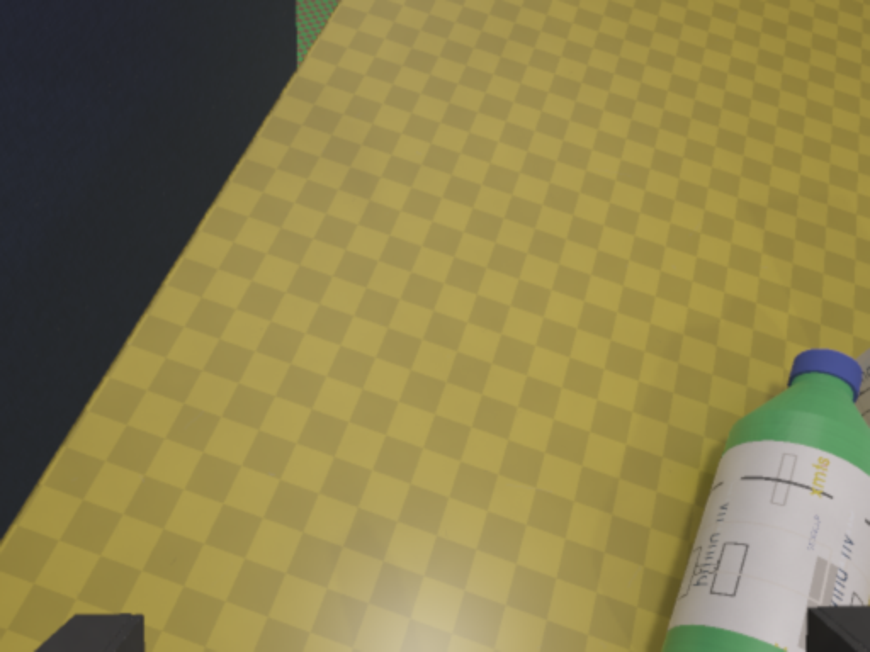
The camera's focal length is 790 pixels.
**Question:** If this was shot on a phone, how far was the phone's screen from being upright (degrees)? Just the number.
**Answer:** 58

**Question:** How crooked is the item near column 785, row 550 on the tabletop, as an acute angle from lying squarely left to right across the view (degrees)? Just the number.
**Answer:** 64

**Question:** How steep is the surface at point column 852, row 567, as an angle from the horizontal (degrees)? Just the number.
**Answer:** 25

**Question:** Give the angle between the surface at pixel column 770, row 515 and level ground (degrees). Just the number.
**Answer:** 35

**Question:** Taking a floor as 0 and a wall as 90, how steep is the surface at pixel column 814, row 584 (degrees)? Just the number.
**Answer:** 0

